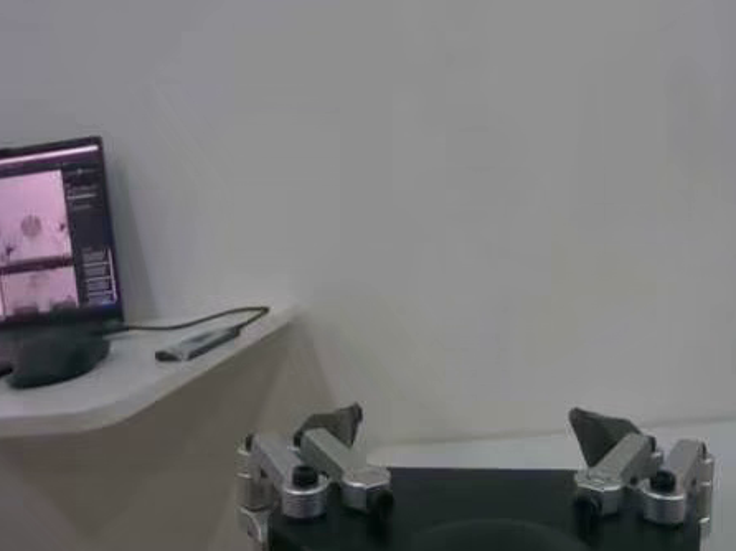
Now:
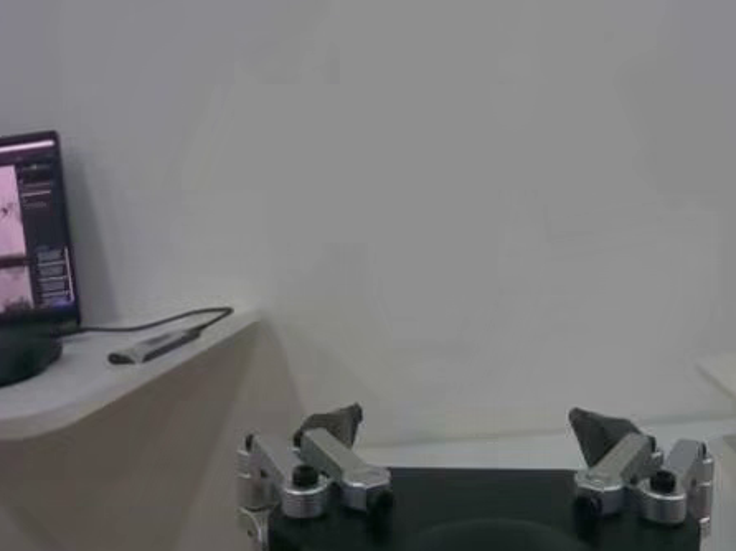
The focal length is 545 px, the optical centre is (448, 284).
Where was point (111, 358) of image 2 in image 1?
[158, 356]
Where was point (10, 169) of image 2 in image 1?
[57, 173]
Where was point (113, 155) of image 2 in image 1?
[153, 159]
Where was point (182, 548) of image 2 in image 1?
[219, 540]
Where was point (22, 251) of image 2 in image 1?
[68, 252]
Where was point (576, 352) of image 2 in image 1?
[607, 351]
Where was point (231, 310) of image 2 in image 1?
[268, 310]
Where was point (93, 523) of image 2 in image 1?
[134, 515]
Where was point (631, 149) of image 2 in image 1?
[663, 148]
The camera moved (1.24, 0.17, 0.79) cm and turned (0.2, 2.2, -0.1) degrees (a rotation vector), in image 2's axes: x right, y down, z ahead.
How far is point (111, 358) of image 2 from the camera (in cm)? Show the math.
In image 1: (158, 356)
Lens distortion: small
With the camera's turn undone = (158, 356) rotated by (-0.2, -2.2, 0.1) degrees = (130, 359)
Shift in x = 130 − 111 = 19 px
Pixels from centre = 130 − 448 = -318 px
Depth = (focal length × move right − pixels from centre × move ahead) / shift = (545 × 1.24 − (-318) × 0.79) / 19 = (675.8 − (-251.22)) / 19 = 927.02 / 19 = 48.8 cm
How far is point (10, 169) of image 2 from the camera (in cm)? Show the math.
In image 1: (57, 173)
Lens distortion: small
With the camera's turn undone = (57, 173) rotated by (-0.2, -2.2, 0.1) degrees = (25, 171)
Shift in x = 25 − 10 = 15 px
Pixels from centre = 25 − 448 = -423 px
Depth = (focal length × move right − pixels from centre × move ahead) / shift = (545 × 1.24 − (-423) × 0.79) / 15 = (675.8 − (-334.17)) / 15 = 1009.97 / 15 = 67.3 cm
